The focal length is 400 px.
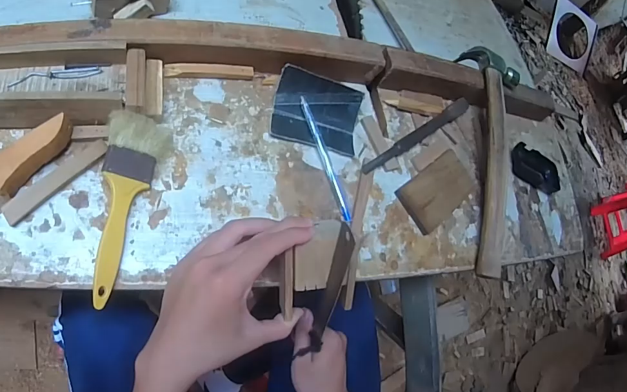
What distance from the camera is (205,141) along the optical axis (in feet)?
1.240

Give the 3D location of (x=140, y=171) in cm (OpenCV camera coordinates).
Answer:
(-15.2, -2.3, 32.7)

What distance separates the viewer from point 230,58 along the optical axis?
1.306 ft

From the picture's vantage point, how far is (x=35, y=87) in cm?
30.3

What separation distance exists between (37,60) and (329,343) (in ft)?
1.446

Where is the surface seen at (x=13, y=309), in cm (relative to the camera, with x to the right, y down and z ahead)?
(-75.3, 29.7, 77.6)

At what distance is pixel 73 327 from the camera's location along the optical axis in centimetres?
37.5

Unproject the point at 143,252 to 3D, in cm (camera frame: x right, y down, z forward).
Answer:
(-14.5, 4.9, 31.8)

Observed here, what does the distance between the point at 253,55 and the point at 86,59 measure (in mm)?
175

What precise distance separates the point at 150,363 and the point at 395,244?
10.72 inches

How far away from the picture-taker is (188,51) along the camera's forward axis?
1.223ft

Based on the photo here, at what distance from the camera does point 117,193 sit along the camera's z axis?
308 mm

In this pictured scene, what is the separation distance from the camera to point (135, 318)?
0.376m

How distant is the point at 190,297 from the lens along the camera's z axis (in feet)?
0.911

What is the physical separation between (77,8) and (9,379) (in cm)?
97.2

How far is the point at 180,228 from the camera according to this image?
338 millimetres
